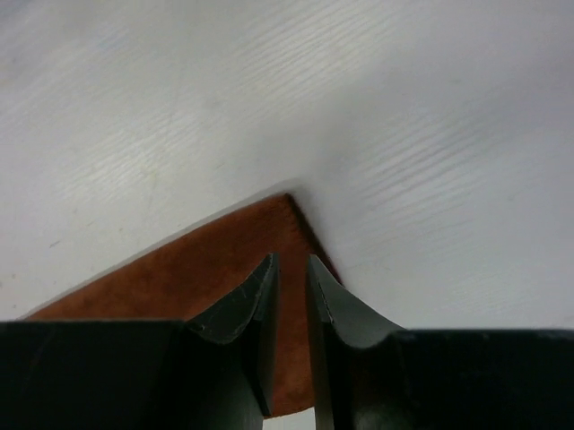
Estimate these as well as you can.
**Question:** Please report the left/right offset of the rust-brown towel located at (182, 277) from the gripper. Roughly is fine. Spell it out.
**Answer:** Left by seven centimetres.

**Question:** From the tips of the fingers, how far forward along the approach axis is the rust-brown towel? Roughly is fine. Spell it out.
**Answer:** Four centimetres.

